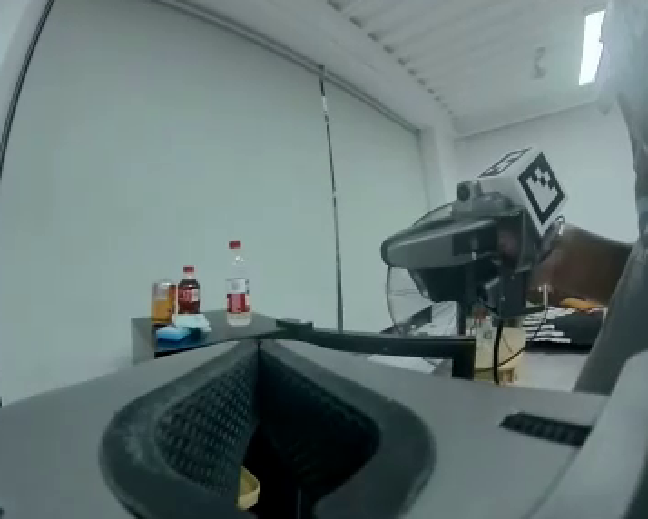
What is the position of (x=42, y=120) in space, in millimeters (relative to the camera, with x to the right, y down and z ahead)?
(-981, -459, 561)

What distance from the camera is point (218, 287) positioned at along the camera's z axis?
1.13 m

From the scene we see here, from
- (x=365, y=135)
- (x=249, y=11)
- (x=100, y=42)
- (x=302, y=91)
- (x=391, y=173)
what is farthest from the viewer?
(x=391, y=173)

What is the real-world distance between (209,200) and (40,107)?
2.583ft

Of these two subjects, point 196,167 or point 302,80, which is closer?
point 196,167

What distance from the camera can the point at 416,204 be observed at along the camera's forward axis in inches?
107.17

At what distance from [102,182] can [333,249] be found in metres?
1.29

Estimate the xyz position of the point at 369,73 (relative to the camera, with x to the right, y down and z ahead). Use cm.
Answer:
(42.6, -145.6, 190.4)

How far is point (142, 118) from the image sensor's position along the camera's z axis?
2.781ft

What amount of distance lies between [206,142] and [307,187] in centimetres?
65.9

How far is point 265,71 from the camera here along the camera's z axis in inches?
52.81

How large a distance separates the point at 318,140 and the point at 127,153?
3.814 feet

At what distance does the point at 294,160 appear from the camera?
4.872ft

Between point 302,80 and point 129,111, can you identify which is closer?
point 129,111

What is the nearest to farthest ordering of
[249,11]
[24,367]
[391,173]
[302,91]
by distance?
[24,367] < [249,11] < [302,91] < [391,173]

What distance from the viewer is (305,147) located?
1559 millimetres

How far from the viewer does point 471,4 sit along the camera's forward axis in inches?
56.76

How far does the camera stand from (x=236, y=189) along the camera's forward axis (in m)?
1.20

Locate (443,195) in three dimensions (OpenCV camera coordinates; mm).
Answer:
(1321, -659, 2915)

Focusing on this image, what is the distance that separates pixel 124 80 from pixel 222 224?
0.77m

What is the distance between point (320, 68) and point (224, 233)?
1.45m

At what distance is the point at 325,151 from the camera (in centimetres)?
170.0

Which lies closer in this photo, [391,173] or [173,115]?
[173,115]
